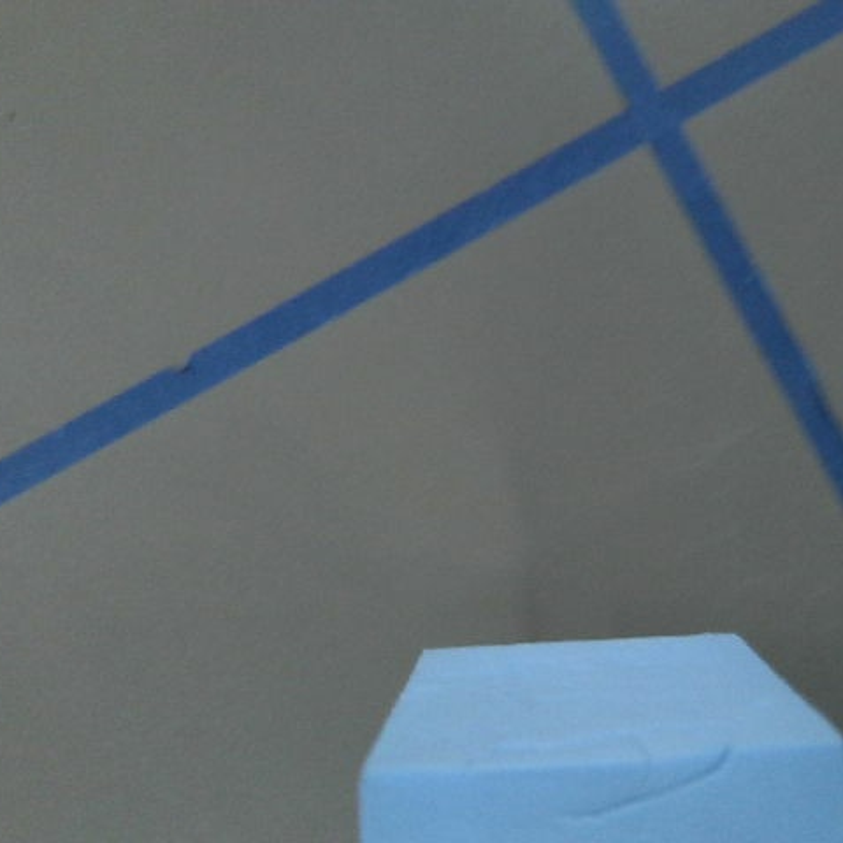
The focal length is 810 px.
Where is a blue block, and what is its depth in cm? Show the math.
Location: (634, 738)
Opposite edges: (378, 738), (842, 738)
Apparent size = 842 - 378 = 464 px
True size: about 6.6 cm
Distance from the camera = focal length * true size / apparent size = 810 * 6.6 / 464 = 11.5 cm
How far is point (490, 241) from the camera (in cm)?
19.6
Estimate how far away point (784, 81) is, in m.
0.202
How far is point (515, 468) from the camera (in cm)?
19.4
